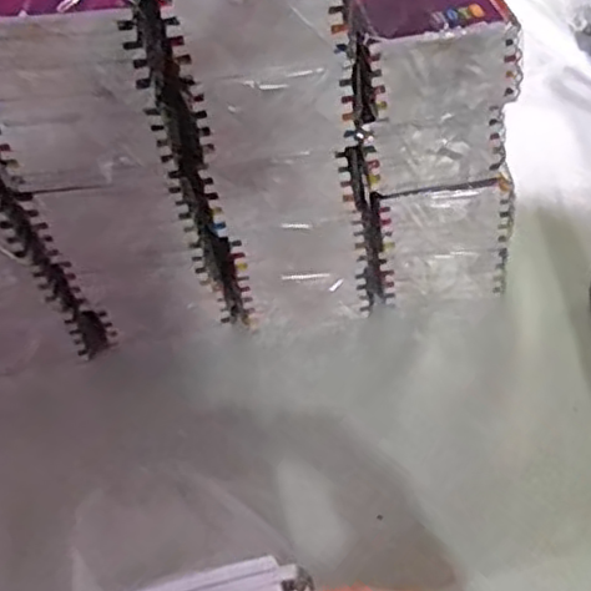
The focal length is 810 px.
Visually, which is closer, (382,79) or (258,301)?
(382,79)

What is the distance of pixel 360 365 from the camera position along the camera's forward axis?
571 mm

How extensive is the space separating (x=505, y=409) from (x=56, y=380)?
0.314m

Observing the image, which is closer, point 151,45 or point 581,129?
point 151,45

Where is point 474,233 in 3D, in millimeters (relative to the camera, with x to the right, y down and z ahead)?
(124, -43, 547)

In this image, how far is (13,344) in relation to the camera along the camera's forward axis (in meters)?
0.585

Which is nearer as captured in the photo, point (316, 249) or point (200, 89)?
point (200, 89)

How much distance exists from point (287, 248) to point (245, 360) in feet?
0.313

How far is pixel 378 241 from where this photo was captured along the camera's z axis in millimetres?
567

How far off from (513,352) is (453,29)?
0.238 m

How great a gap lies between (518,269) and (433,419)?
153mm

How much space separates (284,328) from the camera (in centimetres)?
59.5

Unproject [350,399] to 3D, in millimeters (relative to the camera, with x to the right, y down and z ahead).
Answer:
(39, 70, 554)

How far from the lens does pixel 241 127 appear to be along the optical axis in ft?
1.493

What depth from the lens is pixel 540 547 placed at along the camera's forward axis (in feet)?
1.529

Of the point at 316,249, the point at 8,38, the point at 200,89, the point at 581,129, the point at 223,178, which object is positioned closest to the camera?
the point at 8,38

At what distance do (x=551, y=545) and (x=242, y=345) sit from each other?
252mm

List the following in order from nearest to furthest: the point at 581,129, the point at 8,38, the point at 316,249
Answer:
1. the point at 8,38
2. the point at 316,249
3. the point at 581,129

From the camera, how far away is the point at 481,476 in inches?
19.79

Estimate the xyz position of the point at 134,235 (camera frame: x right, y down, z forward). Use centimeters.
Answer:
(-9.7, -3.7, 50.4)

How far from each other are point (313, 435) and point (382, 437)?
0.045 m

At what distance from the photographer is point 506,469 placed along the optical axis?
1.655ft

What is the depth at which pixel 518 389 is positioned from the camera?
54.7cm
